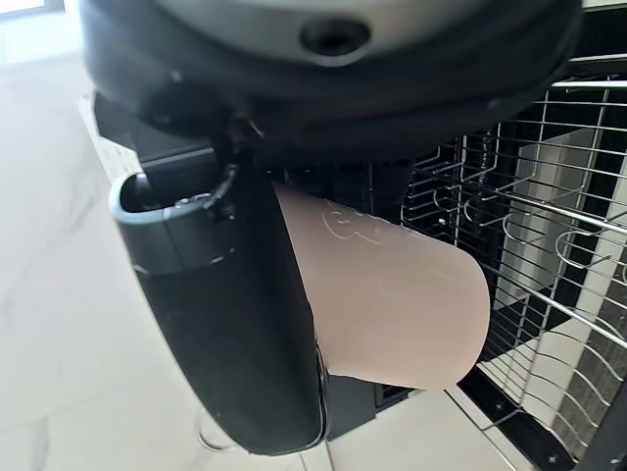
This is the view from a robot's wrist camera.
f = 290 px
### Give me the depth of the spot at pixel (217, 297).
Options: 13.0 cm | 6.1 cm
6.1 cm

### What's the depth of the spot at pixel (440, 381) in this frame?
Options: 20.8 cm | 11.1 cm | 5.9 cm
11.1 cm

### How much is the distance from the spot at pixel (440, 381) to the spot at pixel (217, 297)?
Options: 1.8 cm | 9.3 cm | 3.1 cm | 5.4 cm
9.3 cm

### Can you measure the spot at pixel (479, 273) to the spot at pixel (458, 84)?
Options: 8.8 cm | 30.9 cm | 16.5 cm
8.8 cm

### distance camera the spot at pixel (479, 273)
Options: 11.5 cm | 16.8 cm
11.5 cm

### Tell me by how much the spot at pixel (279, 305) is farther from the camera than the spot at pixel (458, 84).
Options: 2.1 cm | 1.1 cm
2.1 cm

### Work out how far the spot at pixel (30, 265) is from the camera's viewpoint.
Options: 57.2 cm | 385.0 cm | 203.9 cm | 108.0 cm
57.2 cm

